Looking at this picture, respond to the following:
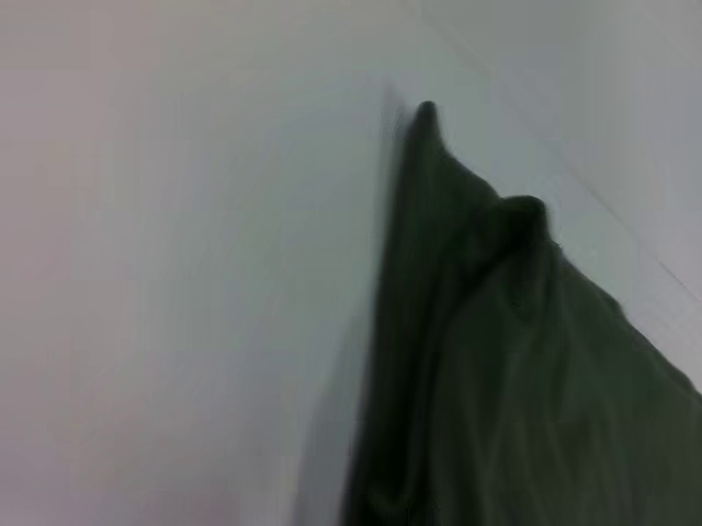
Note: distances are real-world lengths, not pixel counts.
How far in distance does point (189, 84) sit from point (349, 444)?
0.443 feet

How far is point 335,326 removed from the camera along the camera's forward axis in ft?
0.805

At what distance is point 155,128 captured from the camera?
0.686ft

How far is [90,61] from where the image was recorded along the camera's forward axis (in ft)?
0.651

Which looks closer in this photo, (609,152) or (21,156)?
(21,156)

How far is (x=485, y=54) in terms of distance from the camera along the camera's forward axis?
1.295 feet

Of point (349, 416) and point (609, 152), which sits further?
point (609, 152)

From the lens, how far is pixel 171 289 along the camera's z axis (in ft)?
0.650

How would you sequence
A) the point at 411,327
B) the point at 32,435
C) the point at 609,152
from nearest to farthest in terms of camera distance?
the point at 32,435 → the point at 411,327 → the point at 609,152

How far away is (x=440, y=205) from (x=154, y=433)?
0.564 ft

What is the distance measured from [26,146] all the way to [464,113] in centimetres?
23.9

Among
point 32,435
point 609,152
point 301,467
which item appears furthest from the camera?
point 609,152

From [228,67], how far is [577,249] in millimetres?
266

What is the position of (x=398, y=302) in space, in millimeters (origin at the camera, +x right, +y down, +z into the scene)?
(23, 14, 274)

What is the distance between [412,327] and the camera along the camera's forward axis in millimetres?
276

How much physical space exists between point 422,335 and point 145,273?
0.125 meters

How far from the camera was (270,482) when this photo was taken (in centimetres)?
20.7

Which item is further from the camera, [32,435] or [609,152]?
[609,152]

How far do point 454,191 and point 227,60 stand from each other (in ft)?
0.409

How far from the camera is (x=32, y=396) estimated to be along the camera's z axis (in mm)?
163

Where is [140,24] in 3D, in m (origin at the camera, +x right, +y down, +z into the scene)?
(-0.065, -0.078, 0.216)

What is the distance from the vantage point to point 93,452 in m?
0.170

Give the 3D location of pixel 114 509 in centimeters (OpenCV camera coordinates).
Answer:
(-5.8, 6.1, 17.0)
